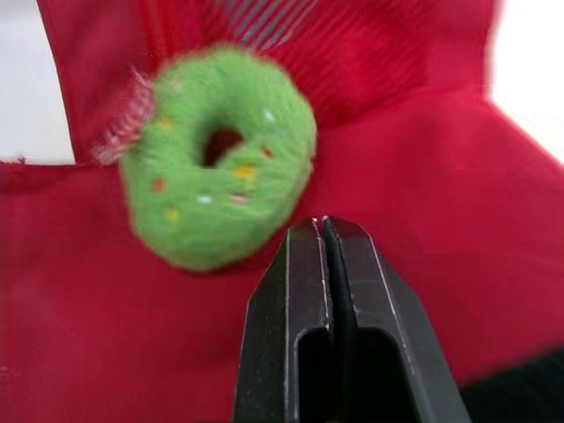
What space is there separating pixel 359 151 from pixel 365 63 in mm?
33

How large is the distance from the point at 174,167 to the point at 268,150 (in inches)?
1.04

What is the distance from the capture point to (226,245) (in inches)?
3.60

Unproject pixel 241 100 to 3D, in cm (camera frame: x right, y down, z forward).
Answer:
(-1.3, -3.3, 10.3)

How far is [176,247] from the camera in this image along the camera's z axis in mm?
91

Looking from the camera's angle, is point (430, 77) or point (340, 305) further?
point (430, 77)

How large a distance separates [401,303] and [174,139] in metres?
0.073

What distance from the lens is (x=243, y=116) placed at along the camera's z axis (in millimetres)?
102

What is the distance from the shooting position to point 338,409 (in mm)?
61

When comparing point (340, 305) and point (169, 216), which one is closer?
point (340, 305)

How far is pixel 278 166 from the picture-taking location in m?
0.096

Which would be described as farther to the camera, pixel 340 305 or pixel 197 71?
pixel 197 71

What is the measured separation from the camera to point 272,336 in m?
0.057

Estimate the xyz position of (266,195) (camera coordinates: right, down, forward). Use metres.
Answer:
(-0.005, -0.004, 0.093)

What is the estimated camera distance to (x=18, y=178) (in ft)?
0.410

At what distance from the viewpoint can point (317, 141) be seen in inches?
4.63

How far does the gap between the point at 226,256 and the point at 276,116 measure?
1.67 inches
